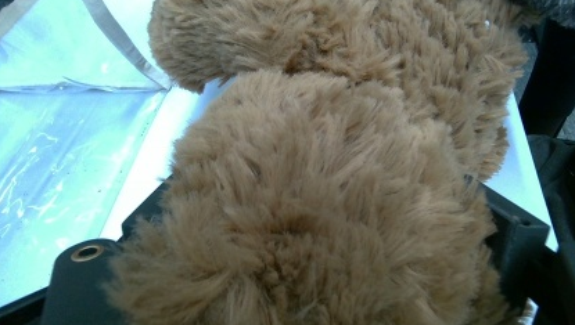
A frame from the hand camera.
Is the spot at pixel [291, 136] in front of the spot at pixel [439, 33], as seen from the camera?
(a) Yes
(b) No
a
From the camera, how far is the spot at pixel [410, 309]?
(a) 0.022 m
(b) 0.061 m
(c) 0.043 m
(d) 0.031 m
b
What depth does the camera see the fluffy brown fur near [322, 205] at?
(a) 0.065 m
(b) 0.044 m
a
